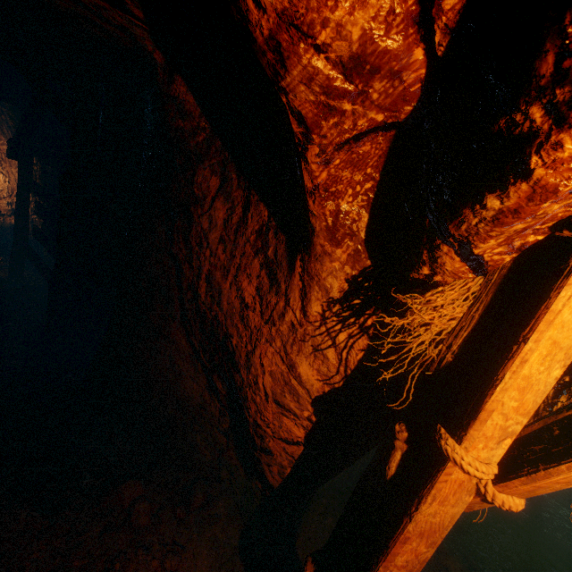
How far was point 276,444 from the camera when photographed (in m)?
2.77

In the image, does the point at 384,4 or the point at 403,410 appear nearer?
the point at 384,4

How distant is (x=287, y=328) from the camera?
247 centimetres

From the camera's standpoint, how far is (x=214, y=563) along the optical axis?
308cm

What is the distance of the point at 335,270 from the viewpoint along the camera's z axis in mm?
2072

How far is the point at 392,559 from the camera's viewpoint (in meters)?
1.43

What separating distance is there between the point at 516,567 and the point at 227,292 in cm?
585

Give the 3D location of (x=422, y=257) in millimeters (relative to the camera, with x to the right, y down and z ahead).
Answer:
(693, -143, 1453)

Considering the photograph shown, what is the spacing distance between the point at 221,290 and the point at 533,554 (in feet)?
20.4

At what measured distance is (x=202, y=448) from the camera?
12.6ft

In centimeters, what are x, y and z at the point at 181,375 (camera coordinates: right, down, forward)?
(-141, 121, 387)

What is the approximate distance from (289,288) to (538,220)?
1.67m

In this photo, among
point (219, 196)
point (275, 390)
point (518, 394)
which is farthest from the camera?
point (219, 196)

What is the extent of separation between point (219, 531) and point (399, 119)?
14.5ft

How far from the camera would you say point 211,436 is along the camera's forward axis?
12.2 feet

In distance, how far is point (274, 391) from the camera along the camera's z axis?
2.61 meters

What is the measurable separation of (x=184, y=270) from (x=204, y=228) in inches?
25.9

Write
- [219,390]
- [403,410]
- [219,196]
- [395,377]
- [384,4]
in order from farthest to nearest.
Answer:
[219,390]
[219,196]
[395,377]
[403,410]
[384,4]

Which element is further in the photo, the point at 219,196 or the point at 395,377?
the point at 219,196

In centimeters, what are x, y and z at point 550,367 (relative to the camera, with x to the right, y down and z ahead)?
(104, 32, 113)

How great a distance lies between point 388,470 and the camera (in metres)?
1.58

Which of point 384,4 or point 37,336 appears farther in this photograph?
point 37,336

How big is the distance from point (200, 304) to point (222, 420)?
59.6 inches
